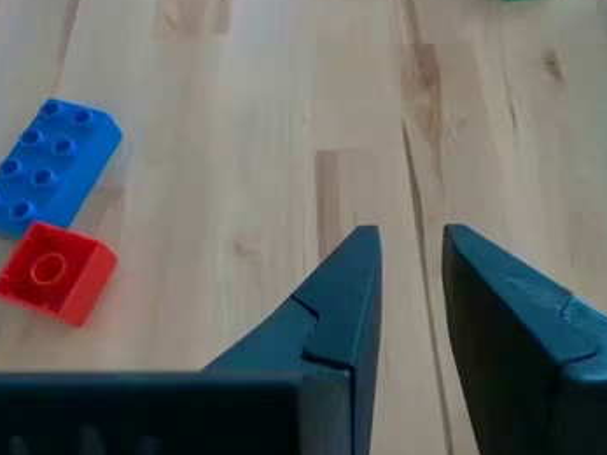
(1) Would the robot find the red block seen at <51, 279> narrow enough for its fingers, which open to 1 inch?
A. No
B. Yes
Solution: A.
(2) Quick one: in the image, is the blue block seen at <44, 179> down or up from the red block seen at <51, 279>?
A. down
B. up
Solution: B.
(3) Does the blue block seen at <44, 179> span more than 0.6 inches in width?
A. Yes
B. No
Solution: A.
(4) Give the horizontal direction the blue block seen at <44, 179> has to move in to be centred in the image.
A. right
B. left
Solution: A.
